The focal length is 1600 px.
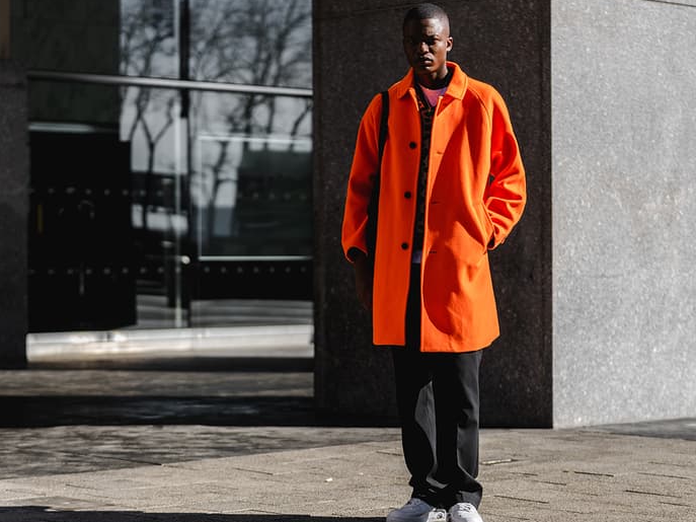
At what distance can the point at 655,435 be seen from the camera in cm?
887

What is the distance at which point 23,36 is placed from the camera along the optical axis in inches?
629

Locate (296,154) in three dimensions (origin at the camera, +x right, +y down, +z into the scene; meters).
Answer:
(-0.61, -1.25, 18.88)

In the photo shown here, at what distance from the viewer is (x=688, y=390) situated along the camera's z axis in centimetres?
992

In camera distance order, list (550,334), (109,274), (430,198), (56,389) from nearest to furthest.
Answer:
(430,198)
(550,334)
(56,389)
(109,274)

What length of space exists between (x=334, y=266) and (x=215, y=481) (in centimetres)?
322

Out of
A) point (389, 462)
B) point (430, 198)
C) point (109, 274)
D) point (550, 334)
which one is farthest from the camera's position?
point (109, 274)

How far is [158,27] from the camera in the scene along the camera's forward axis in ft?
57.9

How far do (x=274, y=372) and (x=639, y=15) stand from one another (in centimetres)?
555

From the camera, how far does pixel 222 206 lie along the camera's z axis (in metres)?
18.4

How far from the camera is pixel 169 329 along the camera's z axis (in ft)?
58.9

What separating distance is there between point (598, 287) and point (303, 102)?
32.4ft

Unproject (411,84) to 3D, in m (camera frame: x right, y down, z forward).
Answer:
(0.24, -0.66, 6.02)

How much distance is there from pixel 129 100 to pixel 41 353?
2.91 m

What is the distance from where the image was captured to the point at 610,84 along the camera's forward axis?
9542 millimetres

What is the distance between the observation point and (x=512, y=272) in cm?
934

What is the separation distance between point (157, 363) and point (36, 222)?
8.54ft

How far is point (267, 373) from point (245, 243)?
4809mm

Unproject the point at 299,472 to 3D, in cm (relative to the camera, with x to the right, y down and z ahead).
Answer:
(-22, 98, 741)

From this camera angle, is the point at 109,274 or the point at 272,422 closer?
the point at 272,422

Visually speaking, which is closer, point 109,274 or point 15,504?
point 15,504

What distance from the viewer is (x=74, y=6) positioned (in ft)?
55.3

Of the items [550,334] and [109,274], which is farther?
[109,274]
